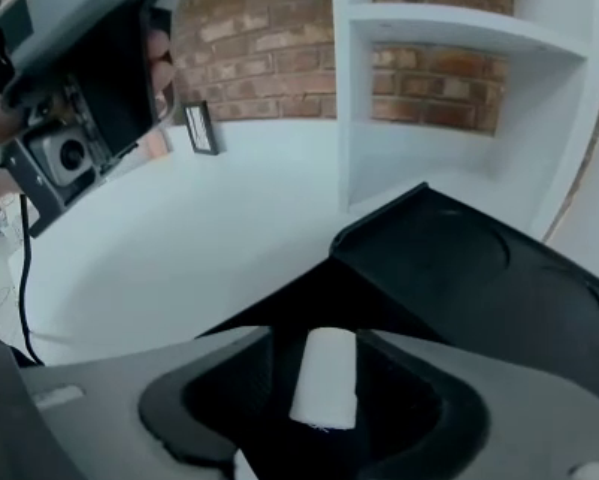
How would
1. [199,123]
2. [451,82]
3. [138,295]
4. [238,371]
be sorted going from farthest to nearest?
1. [199,123]
2. [451,82]
3. [138,295]
4. [238,371]

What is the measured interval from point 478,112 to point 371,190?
369 millimetres

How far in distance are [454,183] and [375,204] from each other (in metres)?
0.174

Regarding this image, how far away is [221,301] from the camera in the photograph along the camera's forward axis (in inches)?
9.36

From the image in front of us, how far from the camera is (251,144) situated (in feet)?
1.904

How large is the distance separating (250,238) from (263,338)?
0.223m

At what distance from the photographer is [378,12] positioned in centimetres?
14.6

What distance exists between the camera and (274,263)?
0.271 m

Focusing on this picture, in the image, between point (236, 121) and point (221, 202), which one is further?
point (236, 121)

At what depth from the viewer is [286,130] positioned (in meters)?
0.518

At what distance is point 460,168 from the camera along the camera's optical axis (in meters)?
0.386

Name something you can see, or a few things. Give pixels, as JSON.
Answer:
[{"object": "box", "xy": [493, 283]}]

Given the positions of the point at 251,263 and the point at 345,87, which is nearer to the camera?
the point at 345,87

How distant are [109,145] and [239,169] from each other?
16.17 inches

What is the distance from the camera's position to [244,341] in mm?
91

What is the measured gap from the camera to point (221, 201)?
0.398 metres

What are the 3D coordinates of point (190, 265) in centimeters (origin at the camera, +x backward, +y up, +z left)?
(-28.4, -3.5, 14.3)

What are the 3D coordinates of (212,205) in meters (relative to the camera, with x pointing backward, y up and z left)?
(-0.390, 0.059, 0.156)
